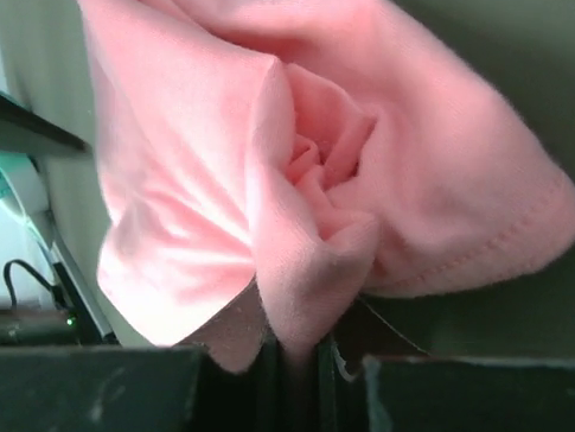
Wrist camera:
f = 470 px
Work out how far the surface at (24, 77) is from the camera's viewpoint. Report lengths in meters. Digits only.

0.473

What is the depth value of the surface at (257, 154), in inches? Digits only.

4.2

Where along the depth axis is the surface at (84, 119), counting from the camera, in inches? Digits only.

13.4

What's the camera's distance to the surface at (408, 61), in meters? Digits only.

0.096

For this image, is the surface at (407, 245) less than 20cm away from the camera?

Yes.

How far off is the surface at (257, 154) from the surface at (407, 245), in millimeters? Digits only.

39

